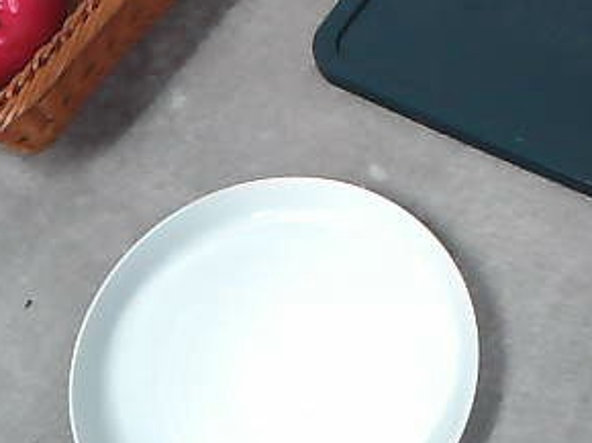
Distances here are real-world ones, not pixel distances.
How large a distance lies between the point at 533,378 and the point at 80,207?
0.250 metres

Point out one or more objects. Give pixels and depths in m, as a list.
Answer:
- white plate (278, 368): 0.412 m

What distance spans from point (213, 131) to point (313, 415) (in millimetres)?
173

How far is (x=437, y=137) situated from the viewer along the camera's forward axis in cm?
45.9

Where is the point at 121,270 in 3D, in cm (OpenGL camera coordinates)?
(-8.4, -2.4, -44.1)

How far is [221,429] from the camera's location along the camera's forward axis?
0.403 metres

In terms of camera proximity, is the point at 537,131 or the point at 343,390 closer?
the point at 343,390

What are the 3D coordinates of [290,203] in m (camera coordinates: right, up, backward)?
(-0.002, 0.009, -0.446)

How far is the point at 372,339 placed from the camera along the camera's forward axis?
408 mm

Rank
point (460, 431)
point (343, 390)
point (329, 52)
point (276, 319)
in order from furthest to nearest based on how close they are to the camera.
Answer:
point (329, 52) → point (276, 319) → point (343, 390) → point (460, 431)

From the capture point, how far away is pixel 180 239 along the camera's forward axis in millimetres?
450

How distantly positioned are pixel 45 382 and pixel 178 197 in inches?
4.57

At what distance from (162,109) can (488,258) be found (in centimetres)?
20.1

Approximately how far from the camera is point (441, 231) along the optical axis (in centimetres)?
43.2

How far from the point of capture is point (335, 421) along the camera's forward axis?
0.393 metres

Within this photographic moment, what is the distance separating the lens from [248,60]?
1.686 ft

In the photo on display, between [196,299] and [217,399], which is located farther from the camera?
[196,299]

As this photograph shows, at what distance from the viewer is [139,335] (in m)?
0.435
